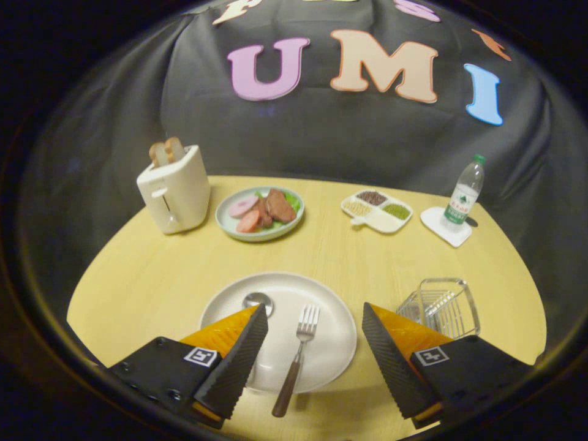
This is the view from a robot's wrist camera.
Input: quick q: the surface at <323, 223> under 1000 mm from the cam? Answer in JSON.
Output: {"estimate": true}
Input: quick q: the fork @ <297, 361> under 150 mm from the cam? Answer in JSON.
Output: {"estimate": false}
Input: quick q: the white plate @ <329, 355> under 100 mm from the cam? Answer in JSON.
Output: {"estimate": false}
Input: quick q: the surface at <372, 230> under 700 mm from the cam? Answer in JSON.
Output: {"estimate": true}
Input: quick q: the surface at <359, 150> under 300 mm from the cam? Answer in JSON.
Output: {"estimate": false}
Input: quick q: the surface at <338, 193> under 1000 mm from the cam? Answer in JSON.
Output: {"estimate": true}
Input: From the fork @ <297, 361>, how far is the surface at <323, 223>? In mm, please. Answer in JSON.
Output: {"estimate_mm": 347}
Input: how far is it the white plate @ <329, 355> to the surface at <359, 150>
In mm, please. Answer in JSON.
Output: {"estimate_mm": 672}
